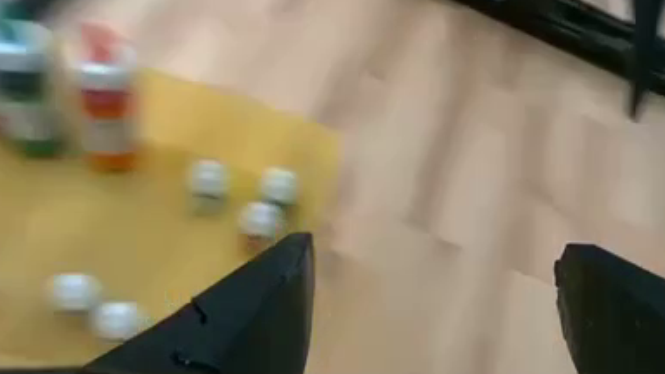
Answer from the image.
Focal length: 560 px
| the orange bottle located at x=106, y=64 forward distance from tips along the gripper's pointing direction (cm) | 20.8 |
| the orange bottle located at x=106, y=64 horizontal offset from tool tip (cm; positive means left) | 16.7 |
